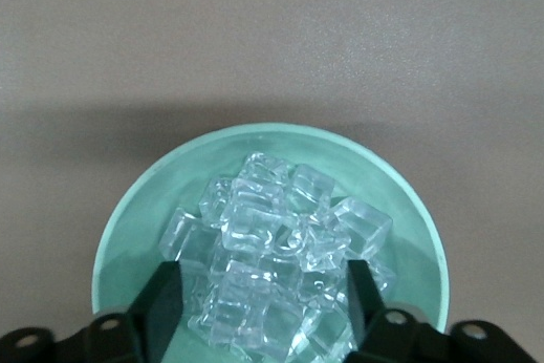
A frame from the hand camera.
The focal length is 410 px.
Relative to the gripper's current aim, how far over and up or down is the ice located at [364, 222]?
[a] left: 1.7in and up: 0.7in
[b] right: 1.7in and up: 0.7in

b

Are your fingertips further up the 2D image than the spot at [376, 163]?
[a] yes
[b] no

b

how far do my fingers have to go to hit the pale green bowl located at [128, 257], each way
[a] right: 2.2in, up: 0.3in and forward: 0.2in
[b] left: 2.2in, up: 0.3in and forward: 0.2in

b

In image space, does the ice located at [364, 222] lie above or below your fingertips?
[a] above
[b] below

a

